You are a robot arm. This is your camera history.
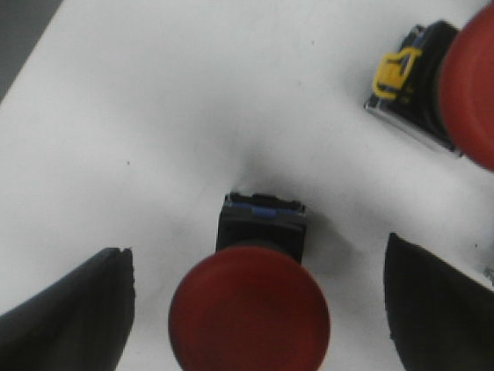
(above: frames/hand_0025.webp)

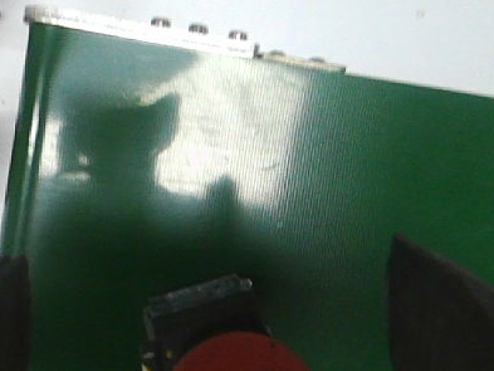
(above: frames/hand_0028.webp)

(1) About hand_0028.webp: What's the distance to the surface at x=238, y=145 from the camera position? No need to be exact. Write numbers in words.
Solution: nine inches
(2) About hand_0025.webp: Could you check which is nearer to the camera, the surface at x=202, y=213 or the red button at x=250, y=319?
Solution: the red button at x=250, y=319
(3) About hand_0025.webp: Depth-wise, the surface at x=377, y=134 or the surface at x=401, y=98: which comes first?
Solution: the surface at x=401, y=98
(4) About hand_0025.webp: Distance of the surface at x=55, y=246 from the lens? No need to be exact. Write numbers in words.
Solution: seven inches
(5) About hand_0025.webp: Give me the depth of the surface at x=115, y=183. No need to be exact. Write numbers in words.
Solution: seven inches
